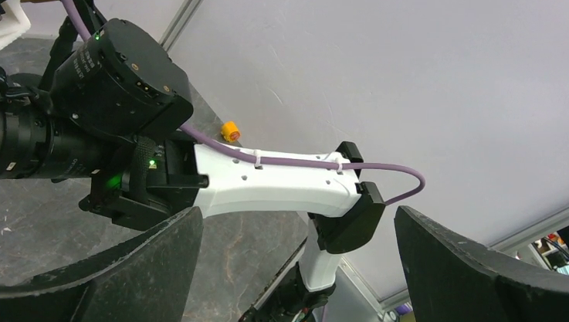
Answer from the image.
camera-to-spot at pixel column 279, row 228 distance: 868 millimetres.
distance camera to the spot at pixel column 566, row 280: 64 millimetres.
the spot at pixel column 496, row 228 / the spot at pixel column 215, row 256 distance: 671 millimetres.
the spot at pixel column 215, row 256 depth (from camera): 675 millimetres.
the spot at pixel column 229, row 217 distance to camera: 771 millimetres.
